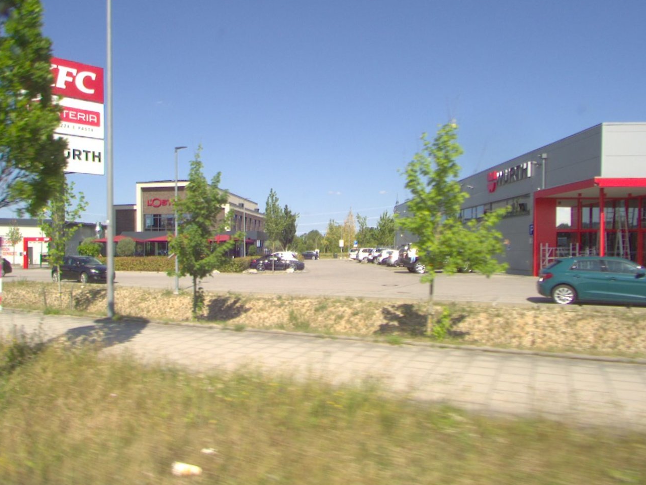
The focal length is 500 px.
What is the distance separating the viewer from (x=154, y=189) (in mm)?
57956

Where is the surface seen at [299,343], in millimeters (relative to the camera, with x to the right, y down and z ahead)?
(-378, 1506, 7658)

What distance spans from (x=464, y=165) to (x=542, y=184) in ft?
62.2

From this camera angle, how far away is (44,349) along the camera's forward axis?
254 inches

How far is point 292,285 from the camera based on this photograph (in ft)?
78.0

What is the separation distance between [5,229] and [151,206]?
75.8ft

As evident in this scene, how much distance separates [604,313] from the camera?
46.5 feet

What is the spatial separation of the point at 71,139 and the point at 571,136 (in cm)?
2510

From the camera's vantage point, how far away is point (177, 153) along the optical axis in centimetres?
2068

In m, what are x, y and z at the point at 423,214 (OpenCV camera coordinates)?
(2.24, -0.60, 11.71)

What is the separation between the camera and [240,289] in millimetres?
21510

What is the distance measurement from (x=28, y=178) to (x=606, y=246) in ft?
93.0

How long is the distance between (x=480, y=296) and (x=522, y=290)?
10.6 feet

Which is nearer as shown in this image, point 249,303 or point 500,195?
point 249,303

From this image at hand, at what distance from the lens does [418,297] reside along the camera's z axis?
59.5ft

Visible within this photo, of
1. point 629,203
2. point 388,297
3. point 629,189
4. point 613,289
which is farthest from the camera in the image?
point 629,203

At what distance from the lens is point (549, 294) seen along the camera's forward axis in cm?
1554

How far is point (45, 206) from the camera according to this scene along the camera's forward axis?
18.4 feet

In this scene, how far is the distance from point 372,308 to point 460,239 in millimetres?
5528

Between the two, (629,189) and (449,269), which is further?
(629,189)

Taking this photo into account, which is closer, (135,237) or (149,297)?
(149,297)

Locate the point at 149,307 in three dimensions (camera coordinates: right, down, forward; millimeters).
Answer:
(-7053, 2510, 19442)

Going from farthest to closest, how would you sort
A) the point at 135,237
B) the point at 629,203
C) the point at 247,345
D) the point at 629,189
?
the point at 135,237
the point at 629,203
the point at 629,189
the point at 247,345
